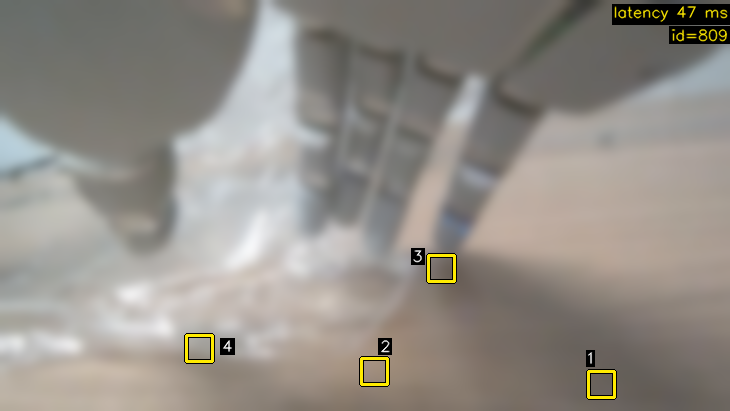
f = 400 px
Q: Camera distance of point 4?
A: 0.142m
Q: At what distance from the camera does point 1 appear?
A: 0.112m
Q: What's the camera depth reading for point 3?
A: 0.182m
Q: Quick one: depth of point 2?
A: 0.125m
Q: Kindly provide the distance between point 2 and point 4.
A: 0.060m
